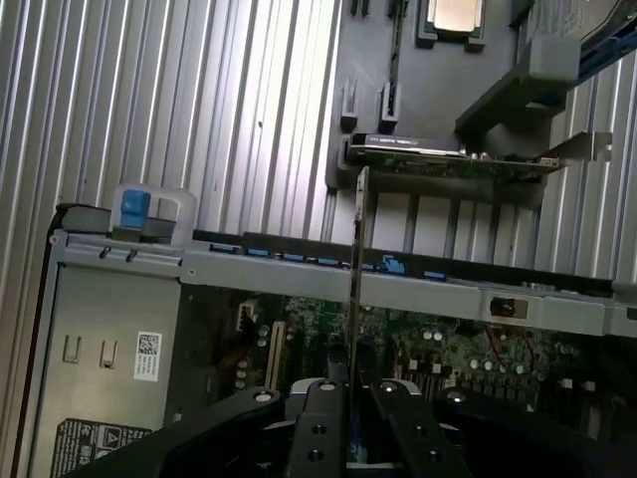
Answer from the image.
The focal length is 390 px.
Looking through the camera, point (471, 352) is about thirty-five centimetres away.
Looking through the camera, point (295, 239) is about thirty-six centimetres away.
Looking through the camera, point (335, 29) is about thirty-eight centimetres away.
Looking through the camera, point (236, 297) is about thirty-four centimetres away.
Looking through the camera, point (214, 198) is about thirty-seven centimetres away.
